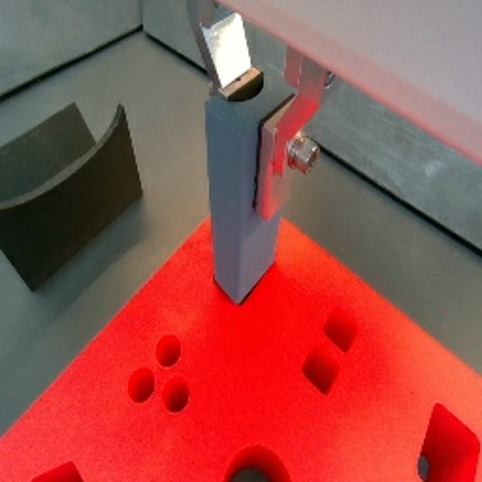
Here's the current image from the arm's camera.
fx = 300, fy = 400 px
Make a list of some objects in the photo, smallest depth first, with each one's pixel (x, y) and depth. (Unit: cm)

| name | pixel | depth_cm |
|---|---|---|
| red board with holes | [315, 375] | 18.8 |
| black curved plastic part | [61, 187] | 22.7 |

